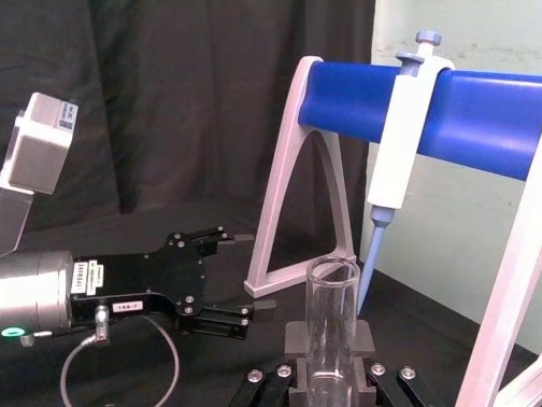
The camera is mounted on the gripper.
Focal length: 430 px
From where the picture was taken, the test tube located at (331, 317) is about 5 inches away.
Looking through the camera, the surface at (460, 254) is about 32 inches away.
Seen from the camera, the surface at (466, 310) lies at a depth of 33 inches.
